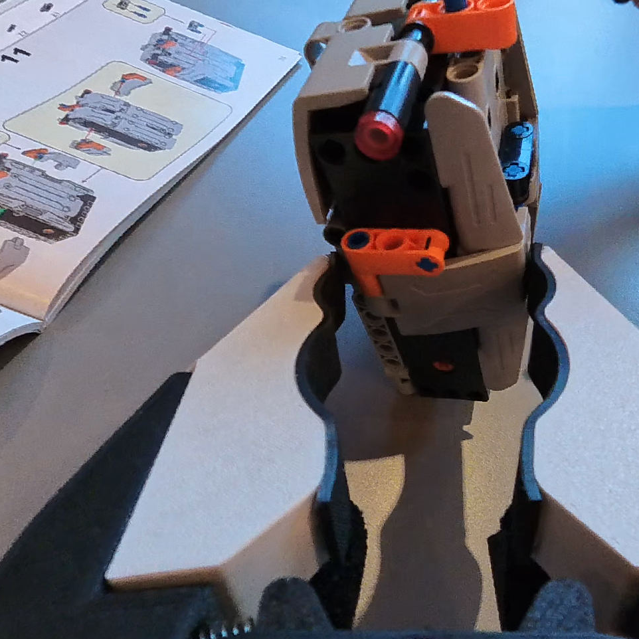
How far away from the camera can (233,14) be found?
299mm

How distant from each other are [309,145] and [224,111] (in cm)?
16.2

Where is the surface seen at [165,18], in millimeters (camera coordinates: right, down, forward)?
(-71, -152, 288)

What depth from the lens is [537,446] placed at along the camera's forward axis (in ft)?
0.24

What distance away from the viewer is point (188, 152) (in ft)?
0.77

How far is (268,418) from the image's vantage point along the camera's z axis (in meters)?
0.09

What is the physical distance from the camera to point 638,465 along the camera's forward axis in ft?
0.22

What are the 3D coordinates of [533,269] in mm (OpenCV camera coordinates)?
(51, -12, 117)

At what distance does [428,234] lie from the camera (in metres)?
0.11

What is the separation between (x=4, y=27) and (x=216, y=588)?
288 mm

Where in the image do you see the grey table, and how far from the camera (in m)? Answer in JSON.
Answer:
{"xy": [216, 286], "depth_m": 0.206}

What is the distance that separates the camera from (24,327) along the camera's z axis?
186 mm

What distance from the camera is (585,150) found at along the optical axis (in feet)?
0.86

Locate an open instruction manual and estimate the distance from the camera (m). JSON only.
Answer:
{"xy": [9, 162], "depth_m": 0.221}
